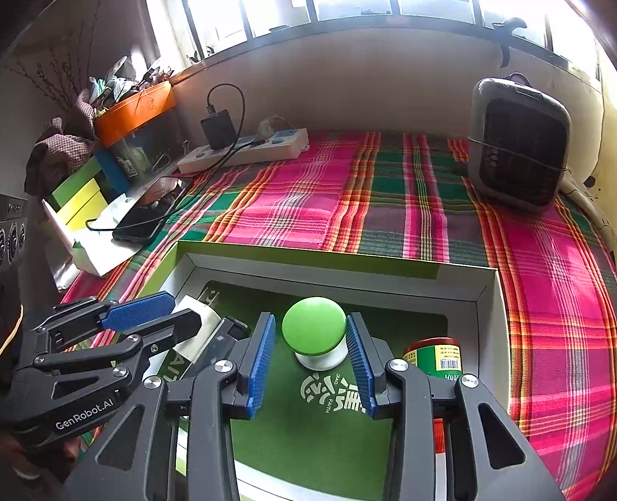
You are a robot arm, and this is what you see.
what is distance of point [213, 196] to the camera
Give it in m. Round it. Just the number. 0.31
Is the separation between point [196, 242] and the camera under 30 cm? Yes.
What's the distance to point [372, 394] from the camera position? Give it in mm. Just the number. 67
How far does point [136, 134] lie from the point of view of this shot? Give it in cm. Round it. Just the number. 40
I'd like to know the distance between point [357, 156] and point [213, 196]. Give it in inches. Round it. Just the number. 8
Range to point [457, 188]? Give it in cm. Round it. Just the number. 23
